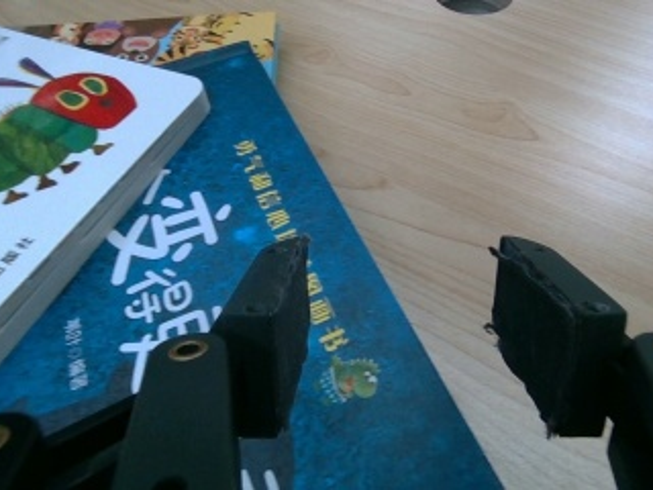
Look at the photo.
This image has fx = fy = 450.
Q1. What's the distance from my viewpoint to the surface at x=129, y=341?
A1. 0.134 m

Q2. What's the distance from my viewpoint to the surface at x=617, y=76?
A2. 0.218 m

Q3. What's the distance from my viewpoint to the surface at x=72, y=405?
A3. 0.125 m

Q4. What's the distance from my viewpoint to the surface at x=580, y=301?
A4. 0.067 m

